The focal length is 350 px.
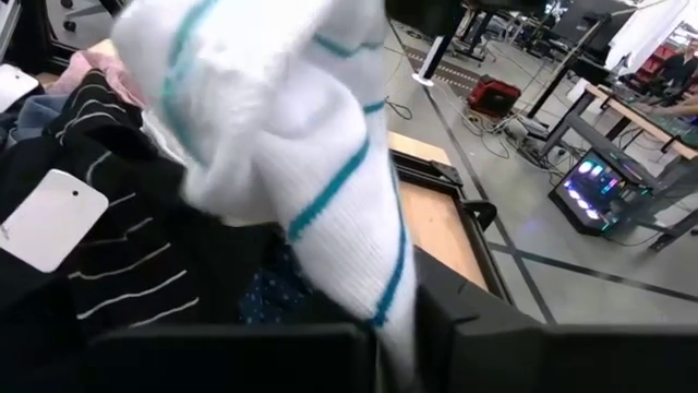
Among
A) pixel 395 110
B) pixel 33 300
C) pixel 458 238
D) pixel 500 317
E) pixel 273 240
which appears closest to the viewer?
pixel 500 317

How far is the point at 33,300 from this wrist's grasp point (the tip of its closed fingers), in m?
0.192

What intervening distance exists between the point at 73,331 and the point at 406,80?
4168 millimetres

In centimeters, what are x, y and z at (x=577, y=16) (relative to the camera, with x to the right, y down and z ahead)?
(221.1, -173.0, 338.9)

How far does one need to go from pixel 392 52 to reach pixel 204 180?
4955 mm

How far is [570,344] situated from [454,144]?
3.264 metres

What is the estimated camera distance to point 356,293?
0.220 feet

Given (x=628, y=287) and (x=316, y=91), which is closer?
(x=316, y=91)

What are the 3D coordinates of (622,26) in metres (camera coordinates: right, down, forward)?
(2.473, -1.531, 3.174)

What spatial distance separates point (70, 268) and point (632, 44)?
4.285 m

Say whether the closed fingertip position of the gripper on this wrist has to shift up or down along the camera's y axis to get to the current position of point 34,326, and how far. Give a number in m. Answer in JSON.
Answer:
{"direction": "down", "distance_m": 0.049}

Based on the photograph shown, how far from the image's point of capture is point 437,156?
2.662 feet

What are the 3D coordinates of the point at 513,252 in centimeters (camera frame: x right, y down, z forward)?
(102.5, 35.1, 220.0)

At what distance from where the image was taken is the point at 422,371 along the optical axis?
7.7 cm

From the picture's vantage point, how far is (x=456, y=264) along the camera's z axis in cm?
54.6

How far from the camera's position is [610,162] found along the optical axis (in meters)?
2.655

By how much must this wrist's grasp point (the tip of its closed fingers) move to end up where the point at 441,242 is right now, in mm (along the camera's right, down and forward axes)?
(140, 57, 466)

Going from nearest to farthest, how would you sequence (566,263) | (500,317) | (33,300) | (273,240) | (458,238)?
(500,317) < (33,300) < (273,240) < (458,238) < (566,263)

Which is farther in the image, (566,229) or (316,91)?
(566,229)

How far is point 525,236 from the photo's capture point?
2.403 m

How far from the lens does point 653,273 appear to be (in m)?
2.660

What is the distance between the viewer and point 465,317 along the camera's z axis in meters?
0.060

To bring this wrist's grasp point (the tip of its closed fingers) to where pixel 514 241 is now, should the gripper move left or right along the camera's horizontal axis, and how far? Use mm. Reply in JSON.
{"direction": "right", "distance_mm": 1064}

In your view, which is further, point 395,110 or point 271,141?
point 395,110

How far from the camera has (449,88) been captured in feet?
14.260

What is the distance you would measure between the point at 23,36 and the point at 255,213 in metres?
0.643

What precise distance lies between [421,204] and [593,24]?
3.710 meters
